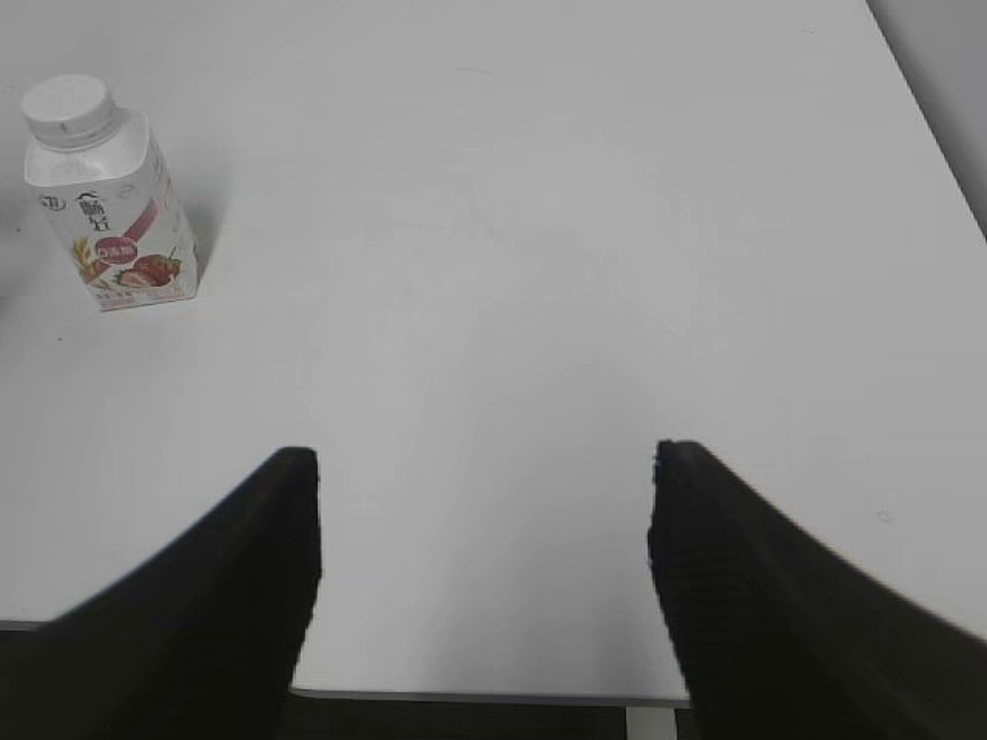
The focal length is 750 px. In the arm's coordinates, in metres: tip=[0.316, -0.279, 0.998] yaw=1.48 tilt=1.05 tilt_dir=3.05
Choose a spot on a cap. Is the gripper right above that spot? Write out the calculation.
Cap: pixel (70, 108)
Where the gripper would land: below the image
Error right in the image ≈ -0.185 m
Error up in the image ≈ 0.240 m
Image right, in the arm's axes = (cos(yaw), sin(yaw)) = (cos(1.48), sin(1.48)) = (0.091, 0.996)
Image up, in the arm's axes = (-sin(yaw), cos(yaw)) = (-0.996, 0.091)
Move = error right × image right + error up × image up = -0.185 × (0.091, 0.996) + 0.240 × (-0.996, 0.091) = (-0.256, -0.162) m
New position = tip + move = (0.316, -0.279) + (-0.256, -0.162) = (0.060, -0.441) m
Distance to move = √((-0.256)² + (-0.162)²) = 0.303 m
Lined up (within 0.02 m)? 0.303 ≥ 0.02, so no
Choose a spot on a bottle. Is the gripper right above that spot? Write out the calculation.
Bottle: pixel (97, 178)
Where the gripper would land: below the image
Error right in the image ≈ -0.178 m
Error up in the image ≈ 0.225 m
Image right, in the arm's axes = (cos(yaw), sin(yaw)) = (cos(1.48), sin(1.48)) = (0.091, 0.996)
Image up, in the arm's axes = (-sin(yaw), cos(yaw)) = (-0.996, 0.091)
Move = error right × image right + error up × image up = -0.178 × (0.091, 0.996) + 0.225 × (-0.996, 0.091) = (-0.240, -0.157) m
New position = tip + move = (0.316, -0.279) + (-0.240, -0.157) = (0.076, -0.436) m
Distance to move = √((-0.240)² + (-0.157)²) = 0.287 m
Lined up (within 0.02 m)? 0.287 ≥ 0.02, so no
